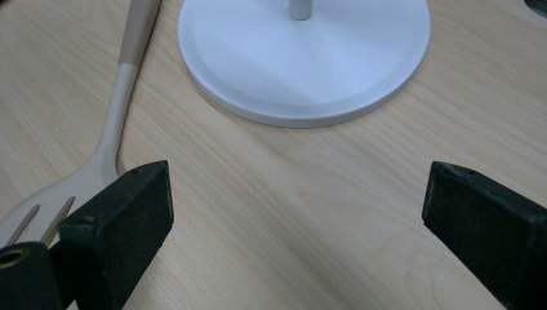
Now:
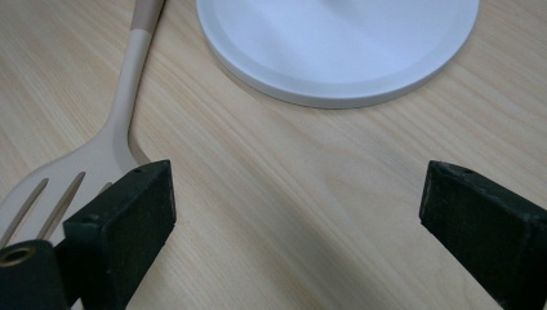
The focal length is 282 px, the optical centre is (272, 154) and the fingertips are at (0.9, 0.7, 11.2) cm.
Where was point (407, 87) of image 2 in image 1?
[371, 104]
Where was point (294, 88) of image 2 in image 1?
[269, 111]
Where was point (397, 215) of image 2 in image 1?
[368, 223]
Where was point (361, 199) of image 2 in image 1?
[334, 210]
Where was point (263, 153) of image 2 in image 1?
[242, 171]
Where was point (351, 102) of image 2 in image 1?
[322, 121]
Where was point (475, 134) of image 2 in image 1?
[435, 145]
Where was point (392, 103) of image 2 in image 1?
[359, 121]
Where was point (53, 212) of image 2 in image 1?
[45, 234]
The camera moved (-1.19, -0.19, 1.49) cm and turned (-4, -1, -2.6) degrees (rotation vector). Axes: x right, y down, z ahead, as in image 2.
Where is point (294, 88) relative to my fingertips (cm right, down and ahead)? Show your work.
Match in image 1: (269, 111)
Lens distortion: small
Without the rotation = (269, 111) rotated by (4, 1, 2.6) degrees = (276, 91)
Shift in x = 276 − 294 = -18 px
Pixels from centre = 276 − 272 = 4 px
Depth = (focal length × move right − pixels from centre × move ahead) / shift = (282 × (-1.19) − 4 × 1.49) / (-18) = (-335.58 − 5.96) / (-18) = -341.54 / (-18) = 19.0 cm
Right of the camera = (x − centre x) × depth / focal length = (294 − 272) × 19.0 / 282 = 1.5 cm
Down from the camera = (y − centre y) × depth / focal length = (88 − 154) × 19.0 / 282 = -4.4 cm
Offset = (right, down, depth) − fingertips = (1.5, -4.4, 19.0) − (0.9, 0.7, 11.2) = (0.6, -5.1, 7.8) cm
Between the fingers? no
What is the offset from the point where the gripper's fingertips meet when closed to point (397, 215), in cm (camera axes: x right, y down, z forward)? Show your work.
Match in image 1: (368, 223)
Lens distortion: small
Without the rotation = (368, 223) rotated by (4, 1, 2.6) degrees = (369, 207)
Shift in x = 369 − 397 = -28 px
Pixels from centre = 369 − 272 = 97 px
Depth = (focal length × move right − pixels from centre × move ahead) / shift = (282 × (-1.19) − 97 × 1.49) / (-28) = (-335.58 − 144.53) / (-28) = -480.11 / (-28) = 17.1 cm
Right of the camera = (x − centre x) × depth / focal length = (397 − 272) × 17.1 / 282 = 7.6 cm
Down from the camera = (y − centre y) × depth / focal length = (215 − 154) × 17.1 / 282 = 3.7 cm
Offset = (right, down, depth) − fingertips = (7.6, 3.7, 17.1) − (0.9, 0.7, 11.2) = (6.7, 3.0, 5.9) cm
Between the fingers? no
